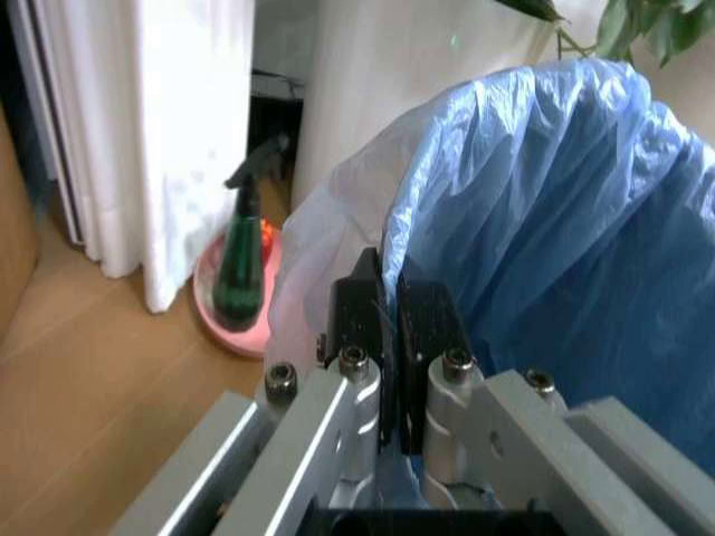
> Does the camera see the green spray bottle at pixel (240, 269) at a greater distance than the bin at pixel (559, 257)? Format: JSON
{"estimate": true}
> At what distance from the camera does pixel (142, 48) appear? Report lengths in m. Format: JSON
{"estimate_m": 0.37}
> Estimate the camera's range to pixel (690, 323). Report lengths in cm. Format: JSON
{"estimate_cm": 20}
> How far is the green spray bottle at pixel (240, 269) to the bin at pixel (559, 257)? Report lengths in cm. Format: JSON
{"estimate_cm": 41}
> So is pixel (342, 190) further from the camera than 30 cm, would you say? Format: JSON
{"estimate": false}
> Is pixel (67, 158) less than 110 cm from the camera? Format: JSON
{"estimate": true}
